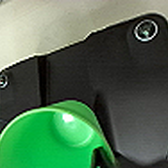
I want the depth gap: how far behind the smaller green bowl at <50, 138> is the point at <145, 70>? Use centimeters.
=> 22.9
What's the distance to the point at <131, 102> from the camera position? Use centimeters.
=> 41.4
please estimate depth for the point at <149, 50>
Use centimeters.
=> 41.6
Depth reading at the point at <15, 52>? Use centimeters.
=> 99.0
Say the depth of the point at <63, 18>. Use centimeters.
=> 86.4
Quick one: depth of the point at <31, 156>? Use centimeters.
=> 16.2
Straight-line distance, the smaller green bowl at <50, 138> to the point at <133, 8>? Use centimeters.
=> 71.9
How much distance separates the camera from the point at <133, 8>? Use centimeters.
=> 72.3
